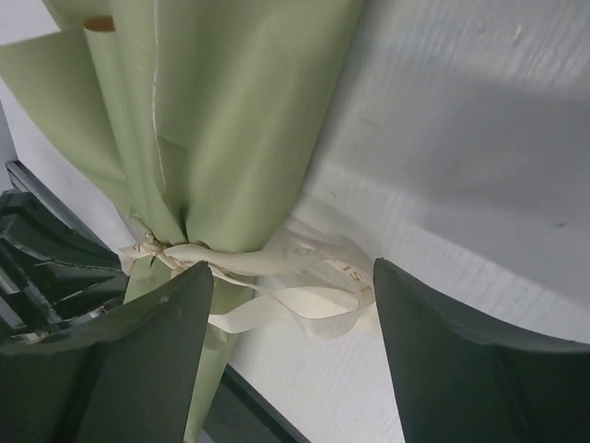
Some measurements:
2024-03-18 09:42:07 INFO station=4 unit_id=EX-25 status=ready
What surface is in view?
A pale grey, slightly shiny surface
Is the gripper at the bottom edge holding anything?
A pale ribbon lies between its open dark fingers, but it doesn't appear to be gripped.
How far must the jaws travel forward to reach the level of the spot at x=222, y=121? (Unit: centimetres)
approximately 6.0 centimetres
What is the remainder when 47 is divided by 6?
It's 5
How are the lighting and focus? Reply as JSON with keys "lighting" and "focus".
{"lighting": "dim, with soft shadows", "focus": "slightly soft"}
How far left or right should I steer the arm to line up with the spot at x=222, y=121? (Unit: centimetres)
left by 3.2 centimetres
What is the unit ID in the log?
The unit ID is EX-25.
